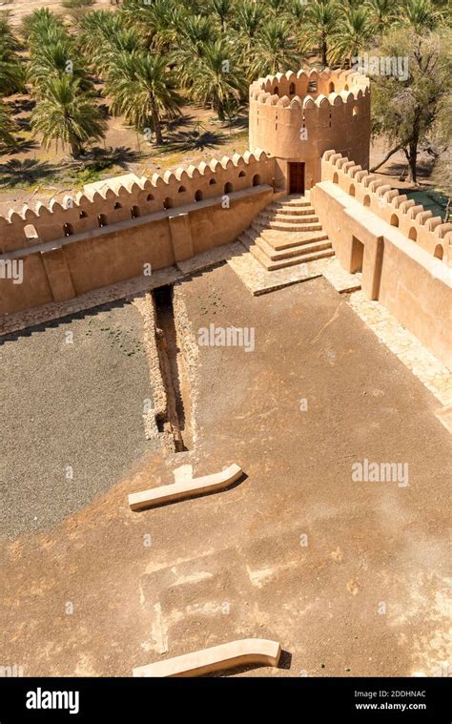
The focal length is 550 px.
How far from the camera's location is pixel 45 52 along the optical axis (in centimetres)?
3703

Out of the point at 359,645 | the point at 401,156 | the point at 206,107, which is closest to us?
the point at 359,645

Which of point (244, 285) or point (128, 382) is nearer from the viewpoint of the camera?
point (128, 382)

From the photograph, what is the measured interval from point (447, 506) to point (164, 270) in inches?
567

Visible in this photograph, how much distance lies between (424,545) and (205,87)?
105 feet

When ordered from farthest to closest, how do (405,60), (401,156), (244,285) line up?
(401,156)
(405,60)
(244,285)

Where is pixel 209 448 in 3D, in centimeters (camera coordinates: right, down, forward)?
(-45, 233, 1492)

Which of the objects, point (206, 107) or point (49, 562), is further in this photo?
point (206, 107)

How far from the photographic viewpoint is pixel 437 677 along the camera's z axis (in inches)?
392

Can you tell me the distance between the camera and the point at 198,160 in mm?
32375

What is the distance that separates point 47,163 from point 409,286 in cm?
2612

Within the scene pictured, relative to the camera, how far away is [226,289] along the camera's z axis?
825 inches

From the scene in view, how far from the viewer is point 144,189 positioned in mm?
21219

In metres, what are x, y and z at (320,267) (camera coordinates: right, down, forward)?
(3.60, -3.59, 21.08)

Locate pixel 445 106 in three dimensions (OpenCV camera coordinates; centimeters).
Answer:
(1025, -1191, 2586)

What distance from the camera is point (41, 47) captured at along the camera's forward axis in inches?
1527

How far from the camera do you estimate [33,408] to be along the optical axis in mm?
16609

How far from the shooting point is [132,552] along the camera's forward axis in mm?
12461

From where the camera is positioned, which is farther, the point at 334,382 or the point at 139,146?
the point at 139,146

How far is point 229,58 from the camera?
3472 centimetres

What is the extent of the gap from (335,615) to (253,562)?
6.55 ft

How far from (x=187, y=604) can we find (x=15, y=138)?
36671 millimetres

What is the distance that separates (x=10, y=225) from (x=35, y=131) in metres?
22.2
